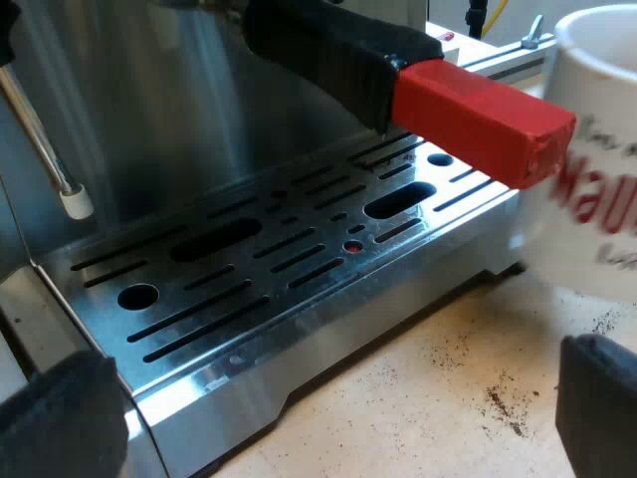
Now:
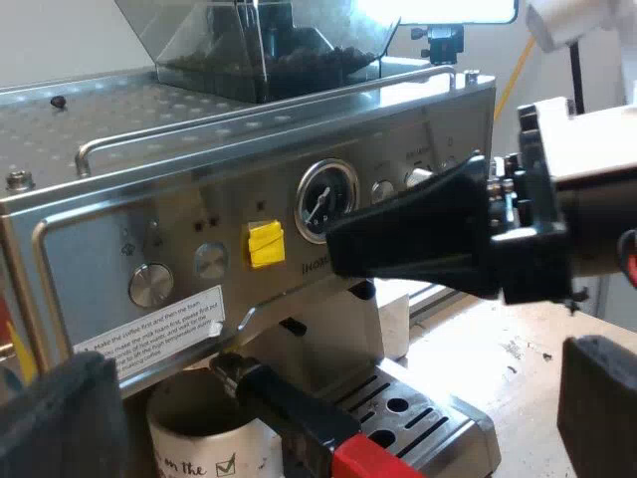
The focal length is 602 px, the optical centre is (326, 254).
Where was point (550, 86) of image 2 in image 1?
out of view
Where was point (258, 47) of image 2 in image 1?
out of view
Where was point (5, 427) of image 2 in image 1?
on the gripper
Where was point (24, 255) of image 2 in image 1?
out of view
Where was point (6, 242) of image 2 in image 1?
out of view
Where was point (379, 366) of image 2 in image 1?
hidden
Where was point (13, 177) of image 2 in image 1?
out of view
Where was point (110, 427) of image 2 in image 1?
on the gripper
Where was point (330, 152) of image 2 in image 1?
out of view
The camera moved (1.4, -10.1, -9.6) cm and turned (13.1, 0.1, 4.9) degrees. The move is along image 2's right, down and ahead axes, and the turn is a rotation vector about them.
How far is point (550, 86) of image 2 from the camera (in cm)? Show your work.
Same point in image 1: out of view, so can't triangulate
Depth by eye: about 162.2 cm
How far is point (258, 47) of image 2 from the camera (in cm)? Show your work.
Same point in image 1: out of view, so can't triangulate
Depth by eye: about 34.1 cm
